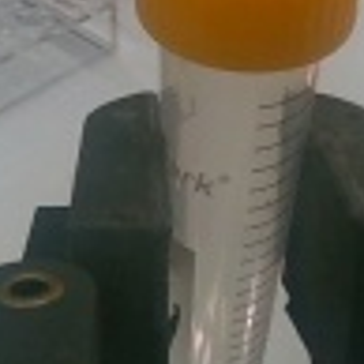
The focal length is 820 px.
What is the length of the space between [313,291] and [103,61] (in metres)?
0.344

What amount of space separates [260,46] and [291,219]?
0.031m

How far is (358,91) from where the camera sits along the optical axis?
16.01 inches

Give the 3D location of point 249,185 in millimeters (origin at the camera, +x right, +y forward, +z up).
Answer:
(7, 85, 0)

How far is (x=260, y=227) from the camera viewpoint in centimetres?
9.0

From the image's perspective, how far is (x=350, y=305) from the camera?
0.078 metres

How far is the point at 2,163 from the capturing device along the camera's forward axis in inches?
14.34

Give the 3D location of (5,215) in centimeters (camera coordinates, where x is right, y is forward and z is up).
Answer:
(-7.4, 34.0, -1.4)

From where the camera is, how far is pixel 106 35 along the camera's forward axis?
0.433 m

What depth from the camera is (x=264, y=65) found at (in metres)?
0.070

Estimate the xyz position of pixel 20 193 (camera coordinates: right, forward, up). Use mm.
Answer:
(-69, 350, -5)

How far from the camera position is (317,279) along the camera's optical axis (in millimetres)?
88

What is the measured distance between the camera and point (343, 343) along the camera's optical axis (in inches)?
3.18

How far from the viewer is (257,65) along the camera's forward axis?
0.070 metres
